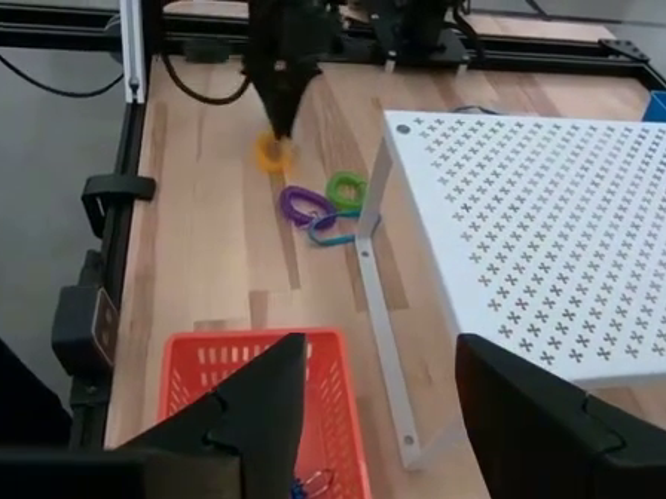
The left-right offset of the orange tray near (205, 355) with respect to the end effector is 96 millimeters to the left.
The along-axis distance from the fingertips to the orange tray works out to 180 millimeters.
Aiming the end effector at the orange tray requires, in the camera image, a move down.
